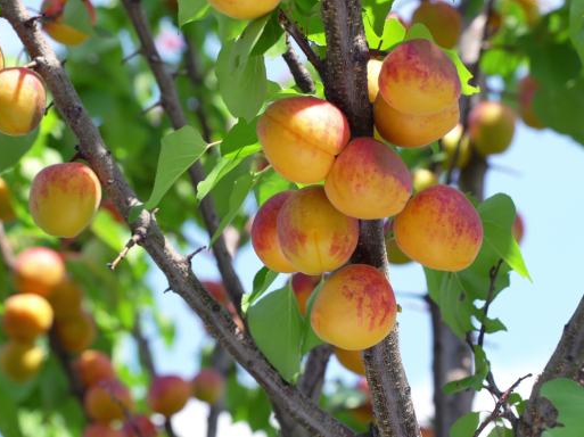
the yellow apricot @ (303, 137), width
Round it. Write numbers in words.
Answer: Four centimetres.
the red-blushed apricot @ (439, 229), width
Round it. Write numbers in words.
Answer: Four centimetres.
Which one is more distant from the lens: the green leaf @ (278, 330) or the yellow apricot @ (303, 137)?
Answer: The green leaf.
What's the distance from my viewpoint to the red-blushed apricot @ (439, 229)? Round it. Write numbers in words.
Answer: Eighty-three centimetres.
